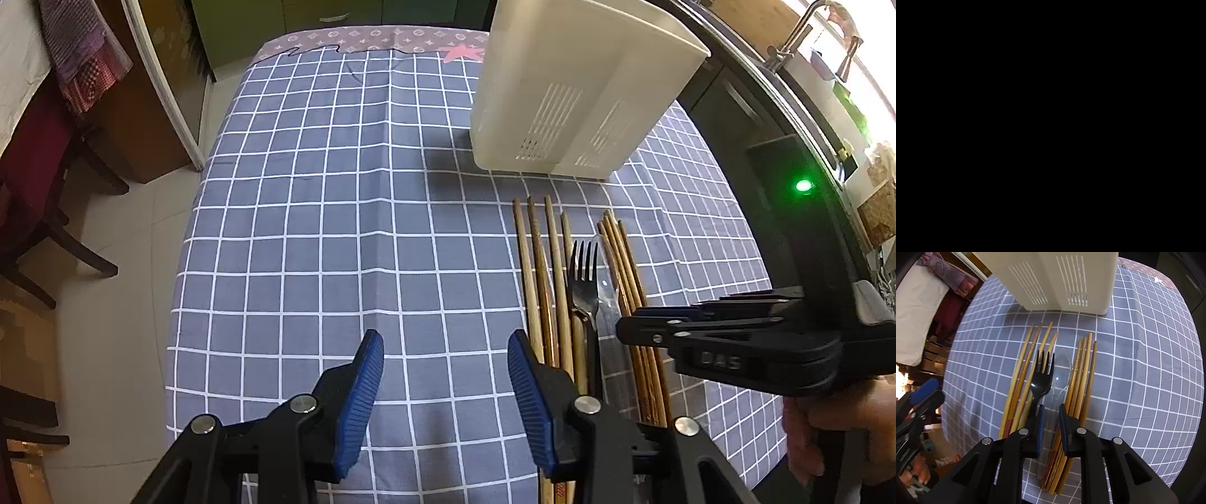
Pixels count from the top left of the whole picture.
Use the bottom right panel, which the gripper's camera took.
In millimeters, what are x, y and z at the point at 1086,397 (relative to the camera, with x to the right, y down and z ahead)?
(49, 24, 152)

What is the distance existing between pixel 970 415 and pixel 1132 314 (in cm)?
37.2

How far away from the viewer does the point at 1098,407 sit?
0.492 feet

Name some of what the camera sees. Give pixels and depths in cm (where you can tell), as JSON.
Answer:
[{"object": "bench", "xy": [1138, 368], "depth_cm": 14.0}, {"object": "clear spoon", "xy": [1060, 372]}]

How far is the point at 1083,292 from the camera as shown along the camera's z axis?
9.8 centimetres

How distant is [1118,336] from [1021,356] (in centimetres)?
15.9

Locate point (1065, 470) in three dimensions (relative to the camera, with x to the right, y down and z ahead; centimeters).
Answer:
(2.3, 13.7, 14.0)

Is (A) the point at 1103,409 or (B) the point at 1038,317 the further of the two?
(B) the point at 1038,317

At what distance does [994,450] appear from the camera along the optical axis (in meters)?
0.063

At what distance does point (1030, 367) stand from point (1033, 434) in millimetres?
119

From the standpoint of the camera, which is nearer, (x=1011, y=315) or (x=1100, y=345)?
(x=1100, y=345)

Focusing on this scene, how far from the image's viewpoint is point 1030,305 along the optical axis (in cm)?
14.8

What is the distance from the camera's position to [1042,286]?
102 millimetres

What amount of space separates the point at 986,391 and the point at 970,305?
1.029ft

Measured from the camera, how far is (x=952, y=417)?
0.731 feet

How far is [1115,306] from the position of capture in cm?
15.8

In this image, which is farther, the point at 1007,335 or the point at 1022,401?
the point at 1007,335

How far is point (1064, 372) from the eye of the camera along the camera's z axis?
0.167 metres
